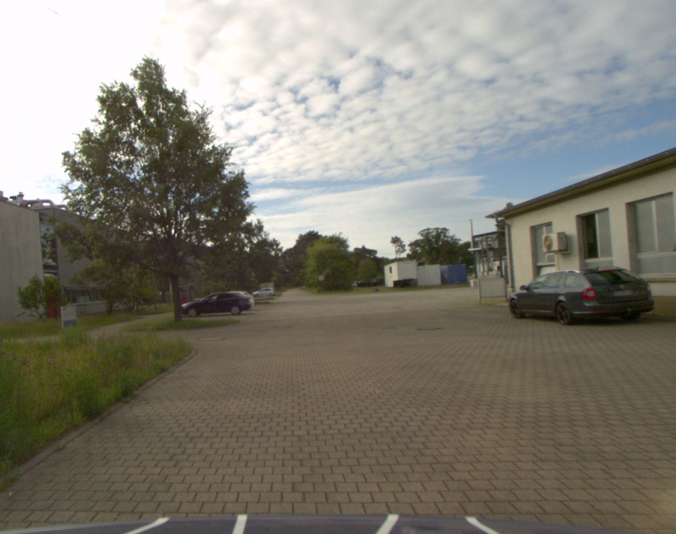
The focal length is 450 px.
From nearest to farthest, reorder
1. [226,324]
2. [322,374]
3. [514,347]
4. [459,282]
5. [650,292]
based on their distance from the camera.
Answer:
[322,374] < [514,347] < [650,292] < [226,324] < [459,282]

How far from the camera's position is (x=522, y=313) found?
619 inches

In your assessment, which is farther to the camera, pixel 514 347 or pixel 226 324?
pixel 226 324

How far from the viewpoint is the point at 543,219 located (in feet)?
65.1

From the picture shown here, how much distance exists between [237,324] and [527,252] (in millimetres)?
12834

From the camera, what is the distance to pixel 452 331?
14.7 m

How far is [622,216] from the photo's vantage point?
15614mm

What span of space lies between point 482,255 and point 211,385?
2689 inches

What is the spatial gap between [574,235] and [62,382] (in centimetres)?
1725

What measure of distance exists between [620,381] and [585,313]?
5899 millimetres

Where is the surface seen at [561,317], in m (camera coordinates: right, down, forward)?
(5.81, 1.42, 13.75)

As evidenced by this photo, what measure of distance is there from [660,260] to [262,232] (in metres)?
37.6

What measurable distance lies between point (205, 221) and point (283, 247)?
3042 centimetres

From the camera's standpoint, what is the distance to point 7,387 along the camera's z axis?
3969 millimetres

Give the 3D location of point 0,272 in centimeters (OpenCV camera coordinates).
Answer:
(-2006, 21, 2286)

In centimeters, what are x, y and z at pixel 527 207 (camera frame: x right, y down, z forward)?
(720, -230, 2025)

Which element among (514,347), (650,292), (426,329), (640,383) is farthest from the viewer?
(426,329)

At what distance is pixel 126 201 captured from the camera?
19.6 metres

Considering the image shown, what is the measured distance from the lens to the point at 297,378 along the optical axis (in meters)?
7.85

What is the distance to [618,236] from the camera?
15.8 m

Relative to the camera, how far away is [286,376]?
7955 millimetres

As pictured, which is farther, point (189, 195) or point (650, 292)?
point (189, 195)

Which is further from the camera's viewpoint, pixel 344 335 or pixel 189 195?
pixel 189 195
